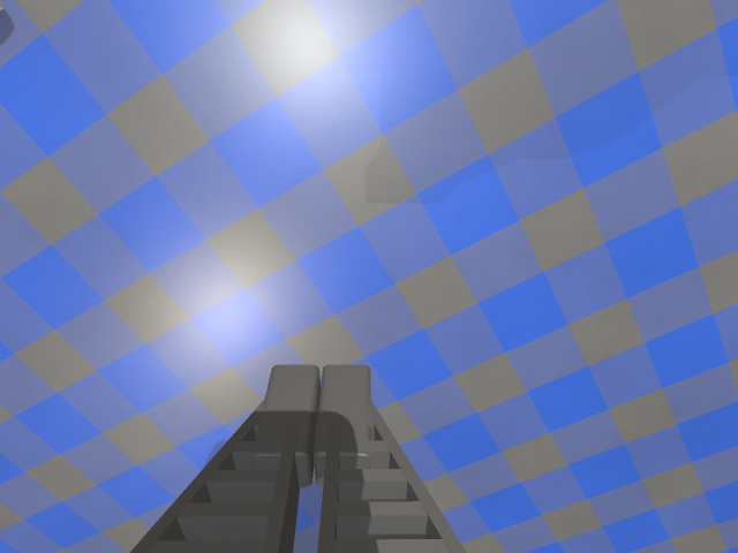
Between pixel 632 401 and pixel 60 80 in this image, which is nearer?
pixel 60 80

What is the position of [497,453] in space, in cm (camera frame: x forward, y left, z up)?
(18.5, -5.0, -6.8)

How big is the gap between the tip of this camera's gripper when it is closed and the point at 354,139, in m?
0.066

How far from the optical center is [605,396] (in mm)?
172

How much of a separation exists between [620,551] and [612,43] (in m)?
0.207

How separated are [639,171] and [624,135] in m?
0.012

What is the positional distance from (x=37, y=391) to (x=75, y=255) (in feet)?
0.200

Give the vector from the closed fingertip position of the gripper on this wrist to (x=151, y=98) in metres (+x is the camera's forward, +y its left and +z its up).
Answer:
(0.020, 0.047, 0.071)

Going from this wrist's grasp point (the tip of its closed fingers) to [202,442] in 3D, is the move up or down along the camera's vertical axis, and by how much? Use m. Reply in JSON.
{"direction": "down", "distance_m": 0.040}

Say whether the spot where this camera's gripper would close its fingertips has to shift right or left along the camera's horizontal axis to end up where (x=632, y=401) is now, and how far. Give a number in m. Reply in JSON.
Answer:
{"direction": "right", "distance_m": 0.106}

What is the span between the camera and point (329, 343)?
162mm

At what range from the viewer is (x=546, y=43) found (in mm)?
121

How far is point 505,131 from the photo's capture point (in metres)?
0.131

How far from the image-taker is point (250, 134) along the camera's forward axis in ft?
0.431

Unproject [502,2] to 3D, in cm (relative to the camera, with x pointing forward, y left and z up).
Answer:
(11.7, -3.3, 6.7)

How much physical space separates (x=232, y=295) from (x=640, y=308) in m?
0.132

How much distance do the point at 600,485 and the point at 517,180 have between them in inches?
5.30

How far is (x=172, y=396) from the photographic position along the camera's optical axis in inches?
6.82

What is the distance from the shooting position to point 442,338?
0.529 ft

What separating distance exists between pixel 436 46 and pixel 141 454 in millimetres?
178

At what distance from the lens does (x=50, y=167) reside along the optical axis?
0.446 feet

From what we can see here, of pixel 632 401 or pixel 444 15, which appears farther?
pixel 632 401

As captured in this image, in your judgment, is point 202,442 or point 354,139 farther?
point 202,442

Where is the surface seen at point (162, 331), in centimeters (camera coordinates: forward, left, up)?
(16.1, 6.9, -1.8)

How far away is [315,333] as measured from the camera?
6.32 inches
